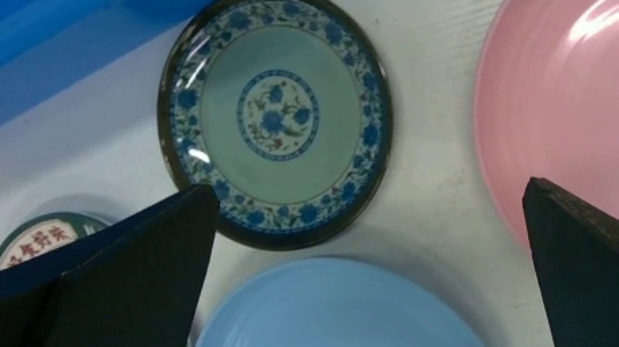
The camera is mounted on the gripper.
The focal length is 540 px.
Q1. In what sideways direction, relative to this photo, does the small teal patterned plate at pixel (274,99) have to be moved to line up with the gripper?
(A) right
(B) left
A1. (A) right

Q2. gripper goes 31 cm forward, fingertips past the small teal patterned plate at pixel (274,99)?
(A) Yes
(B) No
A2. (A) Yes

